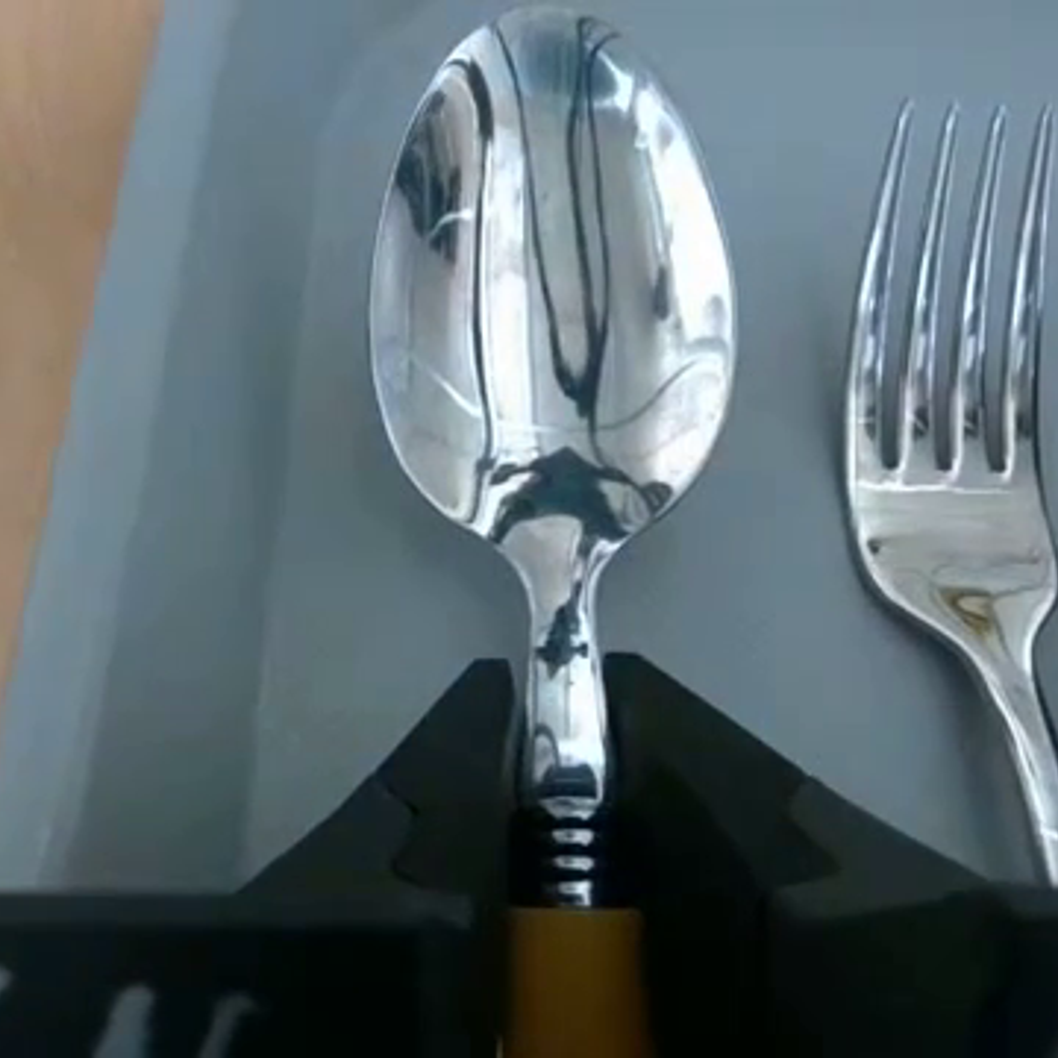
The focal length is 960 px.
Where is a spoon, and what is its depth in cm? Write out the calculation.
Position in the image: (553, 289)
Edges: (407, 471), (697, 471)
Apparent span = 697 − 407 = 290 px
Actual span ≈ 3.1 cm
Distance from the camera = focal length × actual span / apparent span = 960 × 3.1 / 290 = 10.3 cm
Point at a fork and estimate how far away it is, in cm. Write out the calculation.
Position in the image: (953, 542)
Edges: (850, 501), (1038, 493)
Apparent span = √((1038 − 850)² + (501 − 493)²) = 188 px
Actual span ≈ 2.5 cm
Distance from the camera = focal length × actual span / apparent span = 960 × 2.5 / 188 = 12.8 cm
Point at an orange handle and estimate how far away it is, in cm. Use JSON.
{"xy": [580, 1003], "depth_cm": 7.8}
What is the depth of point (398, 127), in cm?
14.5
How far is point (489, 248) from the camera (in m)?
0.104
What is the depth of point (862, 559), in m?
0.118
